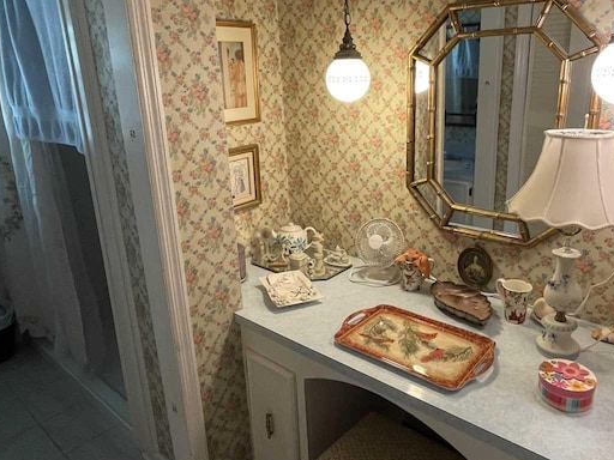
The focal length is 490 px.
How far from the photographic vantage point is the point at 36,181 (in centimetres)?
230

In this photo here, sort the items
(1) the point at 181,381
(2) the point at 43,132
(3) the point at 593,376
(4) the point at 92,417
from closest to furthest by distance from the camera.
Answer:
(3) the point at 593,376, (1) the point at 181,381, (2) the point at 43,132, (4) the point at 92,417

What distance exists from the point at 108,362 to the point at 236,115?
1.65m

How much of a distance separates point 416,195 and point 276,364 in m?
0.77

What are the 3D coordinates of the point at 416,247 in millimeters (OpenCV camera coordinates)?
(419, 66, 1838)

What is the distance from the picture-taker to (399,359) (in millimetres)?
1347

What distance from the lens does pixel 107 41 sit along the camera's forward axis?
1.48m

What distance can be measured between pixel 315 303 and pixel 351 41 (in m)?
0.91

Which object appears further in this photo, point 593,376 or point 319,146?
point 319,146

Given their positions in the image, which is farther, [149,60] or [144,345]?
[144,345]

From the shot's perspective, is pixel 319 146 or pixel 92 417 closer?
pixel 319 146

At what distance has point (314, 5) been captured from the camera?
6.06ft

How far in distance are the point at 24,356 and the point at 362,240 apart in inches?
88.5

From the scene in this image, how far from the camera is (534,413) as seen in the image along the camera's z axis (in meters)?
1.14

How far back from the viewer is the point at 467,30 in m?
1.49

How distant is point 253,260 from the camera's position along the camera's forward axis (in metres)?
2.13

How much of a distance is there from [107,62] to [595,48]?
4.66 ft

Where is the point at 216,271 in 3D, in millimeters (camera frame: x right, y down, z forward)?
(-298, 136, 1635)

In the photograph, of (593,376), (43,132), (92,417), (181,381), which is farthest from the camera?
(92,417)

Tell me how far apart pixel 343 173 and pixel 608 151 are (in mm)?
1031

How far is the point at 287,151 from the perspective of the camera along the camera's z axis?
2152 millimetres

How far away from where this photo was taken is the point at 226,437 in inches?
73.0

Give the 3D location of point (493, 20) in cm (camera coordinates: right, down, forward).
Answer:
(57, -64, 143)
